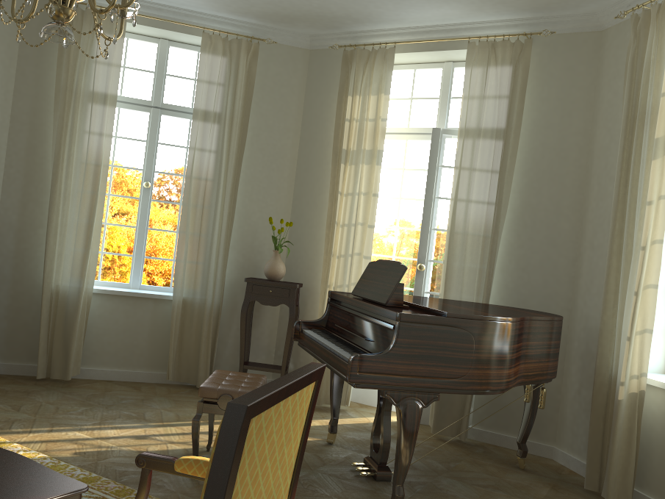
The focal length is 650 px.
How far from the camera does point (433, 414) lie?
5.47m

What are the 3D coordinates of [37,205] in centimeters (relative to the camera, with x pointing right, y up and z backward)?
(-272, 41, -602)

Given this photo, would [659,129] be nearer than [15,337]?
Yes

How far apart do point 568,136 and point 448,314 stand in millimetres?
2515

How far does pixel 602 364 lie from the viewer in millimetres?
4523

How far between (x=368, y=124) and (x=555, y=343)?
8.86ft

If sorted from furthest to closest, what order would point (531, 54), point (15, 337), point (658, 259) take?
point (15, 337), point (531, 54), point (658, 259)

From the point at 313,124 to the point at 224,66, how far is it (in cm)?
103

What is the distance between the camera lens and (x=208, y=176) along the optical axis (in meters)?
6.25

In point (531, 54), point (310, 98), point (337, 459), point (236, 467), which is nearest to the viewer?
point (236, 467)

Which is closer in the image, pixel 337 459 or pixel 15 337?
pixel 337 459

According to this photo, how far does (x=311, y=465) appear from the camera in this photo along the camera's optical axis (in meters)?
4.40

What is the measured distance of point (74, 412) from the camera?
5000 millimetres

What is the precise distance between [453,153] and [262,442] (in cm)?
473

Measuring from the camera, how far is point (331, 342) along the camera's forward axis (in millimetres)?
4331

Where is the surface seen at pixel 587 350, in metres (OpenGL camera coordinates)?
(1.96, -0.78, -5.01)

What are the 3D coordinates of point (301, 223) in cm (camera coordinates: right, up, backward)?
(-31, 26, -658)

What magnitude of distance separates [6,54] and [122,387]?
3.18 metres

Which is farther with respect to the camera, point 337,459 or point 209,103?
point 209,103

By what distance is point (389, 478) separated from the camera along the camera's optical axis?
167 inches

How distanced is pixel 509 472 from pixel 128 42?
526 centimetres

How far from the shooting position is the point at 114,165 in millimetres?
6489

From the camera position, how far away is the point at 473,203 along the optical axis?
554 cm
